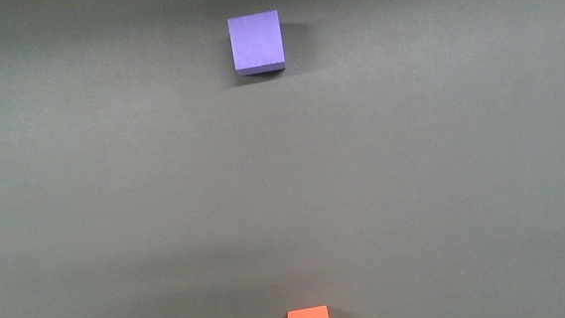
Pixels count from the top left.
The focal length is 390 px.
- I'm wondering whether the purple block is less wide than 3 cm. Answer yes or no.
- No.
- Distance of the purple block from the lens? Answer in a sentence.
- That's 46.2 cm.
